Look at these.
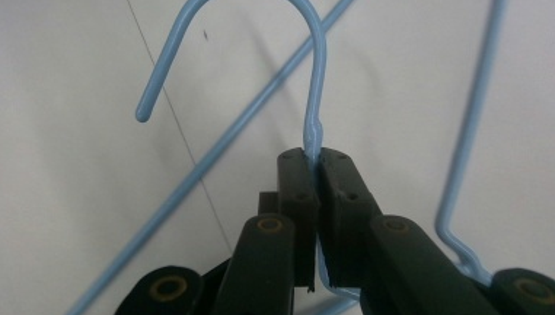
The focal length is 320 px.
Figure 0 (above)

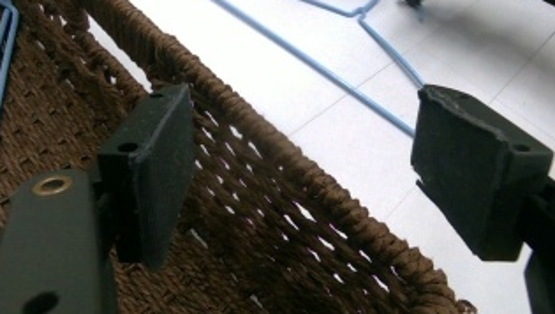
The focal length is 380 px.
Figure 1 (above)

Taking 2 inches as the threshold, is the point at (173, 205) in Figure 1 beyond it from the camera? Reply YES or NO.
YES
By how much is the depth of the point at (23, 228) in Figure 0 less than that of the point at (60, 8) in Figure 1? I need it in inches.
3.5 inches
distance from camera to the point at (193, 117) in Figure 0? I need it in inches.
5.6 inches
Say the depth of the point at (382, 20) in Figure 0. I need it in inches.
5.8 inches
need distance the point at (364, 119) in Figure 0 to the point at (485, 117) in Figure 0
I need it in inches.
2.2 inches
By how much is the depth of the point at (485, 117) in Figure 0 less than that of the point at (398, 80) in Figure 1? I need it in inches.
8.3 inches
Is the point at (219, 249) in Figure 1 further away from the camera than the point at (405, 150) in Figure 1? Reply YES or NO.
NO
